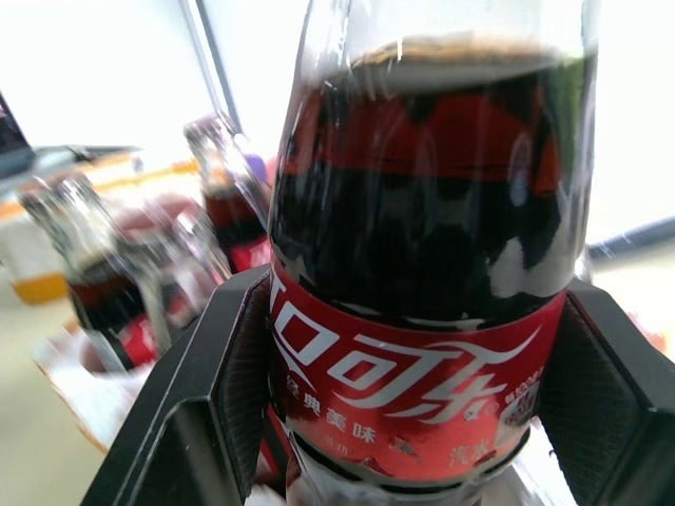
Measured in 3D, the distance from the spot at pixel (322, 346) to the spot at pixel (203, 123) is 21.0 cm.
The distance from the camera to the spot at pixel (65, 396) is 19.4 cm.
Ranking the spot at pixel (203, 123) and the spot at pixel (322, 346) by depth, the farther comes out as the spot at pixel (203, 123).
In camera coordinates, the spot at pixel (454, 369) has a depth of 5.9 cm.
From the viewpoint of this photo, the spot at pixel (350, 346) is 5.9 cm away.
The depth of the spot at pixel (506, 383) is 6.2 cm.
The estimated distance from the spot at pixel (350, 346) to the spot at pixel (65, 396) is 19.4 cm.
Judging by eye, the spot at pixel (527, 417) is 7.0 cm from the camera.
